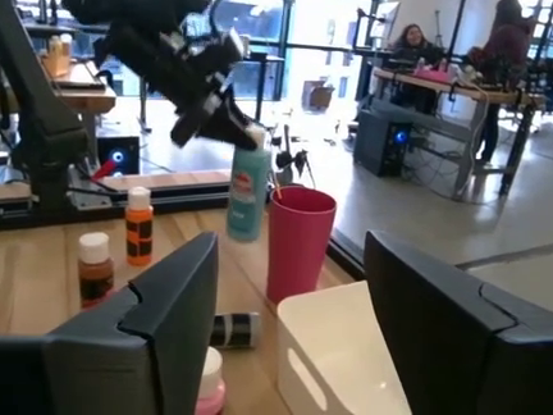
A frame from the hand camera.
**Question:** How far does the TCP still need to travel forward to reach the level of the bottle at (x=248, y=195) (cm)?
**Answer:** 40.9

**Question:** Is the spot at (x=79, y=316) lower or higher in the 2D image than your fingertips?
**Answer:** lower

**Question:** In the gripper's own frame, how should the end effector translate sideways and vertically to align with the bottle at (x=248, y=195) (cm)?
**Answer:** 2.8 to the left, then 15.5 down

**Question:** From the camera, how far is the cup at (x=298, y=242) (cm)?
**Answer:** 45.7

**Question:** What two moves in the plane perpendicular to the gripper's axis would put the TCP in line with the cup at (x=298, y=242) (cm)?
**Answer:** 3.0 to the right, then 16.9 down

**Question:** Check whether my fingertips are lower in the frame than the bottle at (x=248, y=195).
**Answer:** yes

